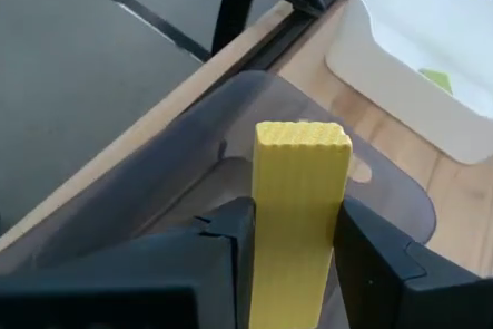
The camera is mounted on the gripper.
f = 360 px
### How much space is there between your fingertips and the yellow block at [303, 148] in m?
The Euclidean distance from the gripper fingertips to the yellow block at [303, 148] is 0.03m.

